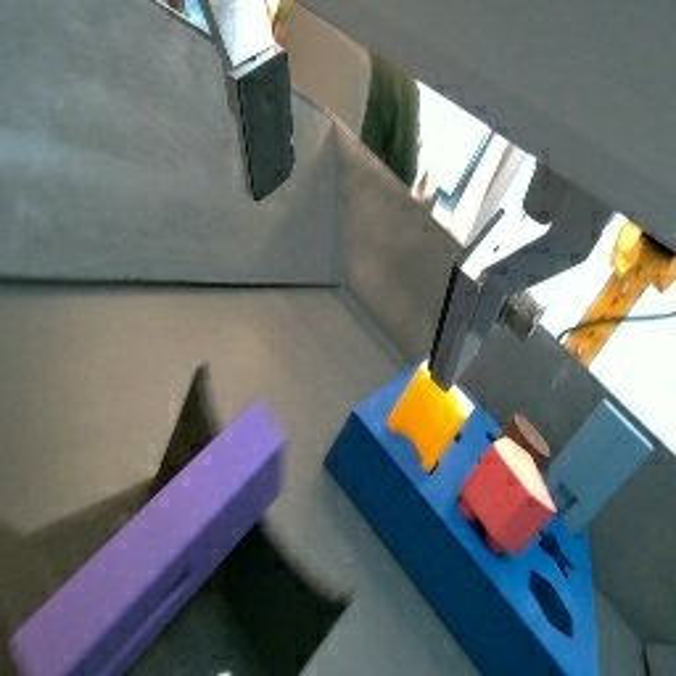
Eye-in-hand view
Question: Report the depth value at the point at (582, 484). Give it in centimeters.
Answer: I'd estimate 41.9 centimeters.

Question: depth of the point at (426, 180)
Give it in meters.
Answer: About 2.268 meters from the camera.

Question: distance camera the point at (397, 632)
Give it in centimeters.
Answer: 28.8 centimeters or so.

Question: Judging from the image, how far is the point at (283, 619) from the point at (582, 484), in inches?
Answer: 14.0 inches or so.

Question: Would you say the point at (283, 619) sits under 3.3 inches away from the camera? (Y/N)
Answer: N

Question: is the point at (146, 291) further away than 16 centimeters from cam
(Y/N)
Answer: Y

